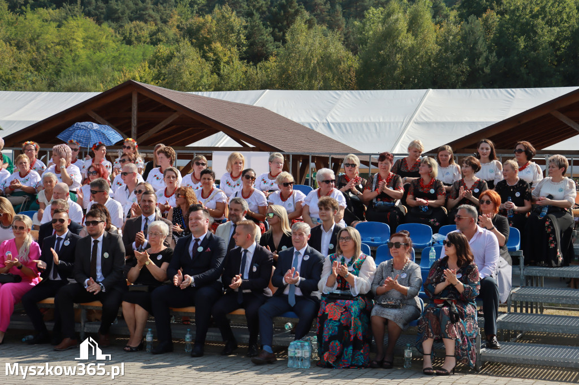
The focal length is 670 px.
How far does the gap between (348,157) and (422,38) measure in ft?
148

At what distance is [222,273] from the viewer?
25.6 feet

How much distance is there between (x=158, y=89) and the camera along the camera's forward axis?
15.1m

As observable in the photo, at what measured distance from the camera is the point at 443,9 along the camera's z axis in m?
67.7

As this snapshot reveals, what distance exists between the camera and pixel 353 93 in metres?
27.1

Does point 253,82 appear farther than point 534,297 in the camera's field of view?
Yes

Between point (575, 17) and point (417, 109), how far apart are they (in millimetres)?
27447

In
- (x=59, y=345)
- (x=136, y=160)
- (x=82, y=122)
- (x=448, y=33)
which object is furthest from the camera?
(x=448, y=33)

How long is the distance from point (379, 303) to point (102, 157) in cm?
587

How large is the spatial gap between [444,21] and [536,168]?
169 feet

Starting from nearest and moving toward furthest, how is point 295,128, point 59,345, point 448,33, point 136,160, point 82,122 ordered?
point 59,345
point 136,160
point 82,122
point 295,128
point 448,33

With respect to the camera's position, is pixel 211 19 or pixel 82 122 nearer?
pixel 82 122

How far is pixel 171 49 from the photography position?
5762 cm

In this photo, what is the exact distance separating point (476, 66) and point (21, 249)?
4065 centimetres

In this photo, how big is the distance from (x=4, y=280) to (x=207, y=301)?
104 inches

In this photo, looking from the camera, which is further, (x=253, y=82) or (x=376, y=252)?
(x=253, y=82)

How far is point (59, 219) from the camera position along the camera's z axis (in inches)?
319

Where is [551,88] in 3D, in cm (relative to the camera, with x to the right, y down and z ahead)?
(1003, -398, 2556)

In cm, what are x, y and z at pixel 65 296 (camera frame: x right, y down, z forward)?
(-261, 121, 777)

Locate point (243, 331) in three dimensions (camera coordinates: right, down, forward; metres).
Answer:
(-0.55, 1.66, 7.95)

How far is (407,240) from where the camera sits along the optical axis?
698cm

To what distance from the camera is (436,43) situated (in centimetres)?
5172

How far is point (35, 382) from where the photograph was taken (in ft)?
20.3
